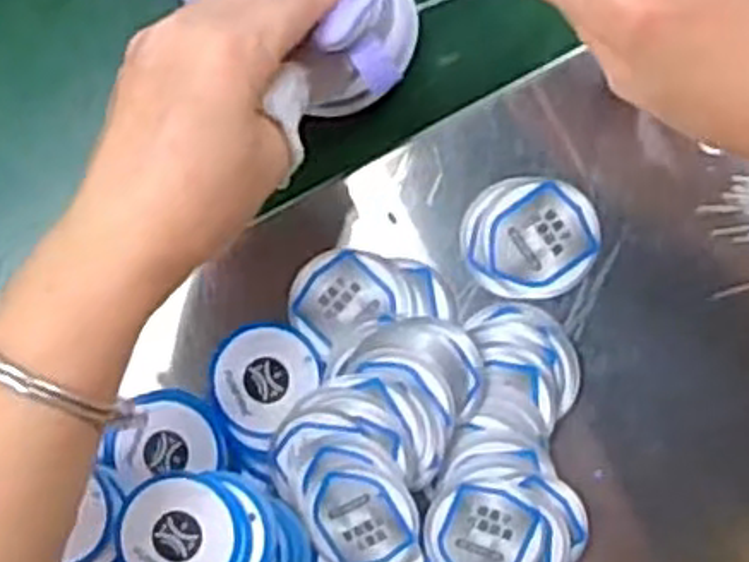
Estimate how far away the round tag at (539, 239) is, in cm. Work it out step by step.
Edges: (460, 239), (602, 239)
Real span ≈ 5.9 cm
Apparent span = 602 - 460 = 142 px
Focal length ≈ 1060 px
Depth = focal length * real span / apparent span = 1060 * 5.9 / 142 = 44.0 cm
